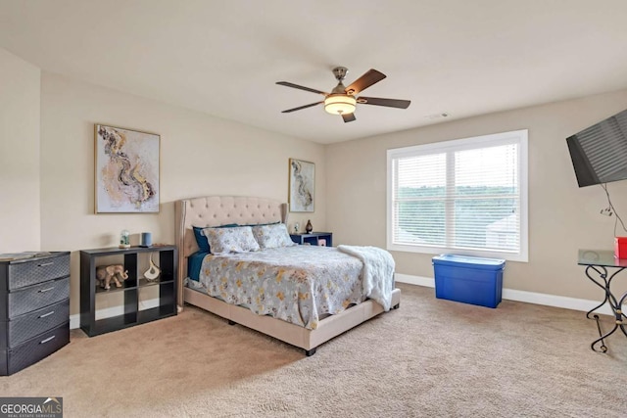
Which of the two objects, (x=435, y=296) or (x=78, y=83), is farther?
(x=435, y=296)

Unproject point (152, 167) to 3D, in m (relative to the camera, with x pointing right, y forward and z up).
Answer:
(-1.99, 3.84, 0.51)

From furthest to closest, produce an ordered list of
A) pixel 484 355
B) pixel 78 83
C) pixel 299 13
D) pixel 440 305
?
pixel 440 305, pixel 78 83, pixel 484 355, pixel 299 13

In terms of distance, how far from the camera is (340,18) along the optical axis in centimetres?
224

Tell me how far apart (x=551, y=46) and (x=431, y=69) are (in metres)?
0.94

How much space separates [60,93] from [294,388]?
3.60m

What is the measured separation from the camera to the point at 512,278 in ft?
14.2

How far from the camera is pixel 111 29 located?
239cm

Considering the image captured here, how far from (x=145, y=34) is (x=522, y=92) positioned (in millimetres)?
3948

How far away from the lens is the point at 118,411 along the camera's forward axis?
1.92 m

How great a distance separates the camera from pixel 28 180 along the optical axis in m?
2.92

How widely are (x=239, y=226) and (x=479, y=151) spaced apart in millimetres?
3696

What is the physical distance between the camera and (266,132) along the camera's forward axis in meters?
5.31

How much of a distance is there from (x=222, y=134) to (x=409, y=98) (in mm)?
2669

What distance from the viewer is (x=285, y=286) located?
281 centimetres

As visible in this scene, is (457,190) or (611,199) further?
(457,190)

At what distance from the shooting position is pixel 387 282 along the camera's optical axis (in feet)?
12.3

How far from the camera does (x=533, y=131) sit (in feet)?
13.6

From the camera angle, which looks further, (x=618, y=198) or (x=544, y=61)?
(x=618, y=198)

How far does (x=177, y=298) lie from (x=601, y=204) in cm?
528

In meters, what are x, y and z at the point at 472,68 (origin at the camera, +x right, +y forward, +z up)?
(1.54, 3.01, 1.36)

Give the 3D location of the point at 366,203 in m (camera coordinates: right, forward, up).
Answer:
(1.00, 5.85, 0.11)

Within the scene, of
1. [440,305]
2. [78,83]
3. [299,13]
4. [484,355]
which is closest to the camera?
[299,13]
